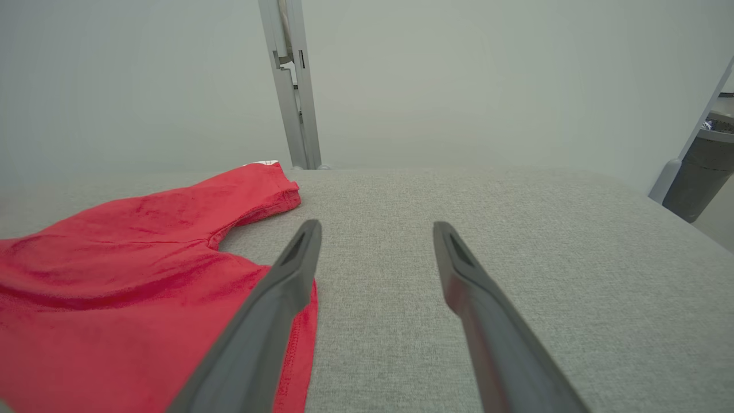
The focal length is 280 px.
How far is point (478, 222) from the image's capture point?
29.0cm

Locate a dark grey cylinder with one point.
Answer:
(697, 172)

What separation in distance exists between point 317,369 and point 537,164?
745 mm

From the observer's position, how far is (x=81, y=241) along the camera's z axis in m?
0.213

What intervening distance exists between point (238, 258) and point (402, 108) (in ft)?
1.734

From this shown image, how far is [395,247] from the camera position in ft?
0.850

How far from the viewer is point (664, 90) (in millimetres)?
617

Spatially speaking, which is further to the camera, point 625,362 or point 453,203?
point 453,203

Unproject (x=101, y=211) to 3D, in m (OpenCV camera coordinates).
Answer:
(-0.228, 0.005, 0.236)

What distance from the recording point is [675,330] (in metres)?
0.188

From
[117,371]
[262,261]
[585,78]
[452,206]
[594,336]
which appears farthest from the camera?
[585,78]

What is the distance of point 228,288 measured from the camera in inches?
8.12

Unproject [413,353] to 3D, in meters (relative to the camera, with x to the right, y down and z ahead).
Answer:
(0.030, 0.095, 0.181)

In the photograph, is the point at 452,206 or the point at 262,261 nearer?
the point at 262,261

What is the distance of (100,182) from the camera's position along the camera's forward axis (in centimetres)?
40.8

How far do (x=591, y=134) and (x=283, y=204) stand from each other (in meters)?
0.757

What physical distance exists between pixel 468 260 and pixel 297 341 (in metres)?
0.144

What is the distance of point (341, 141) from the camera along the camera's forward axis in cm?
69.3
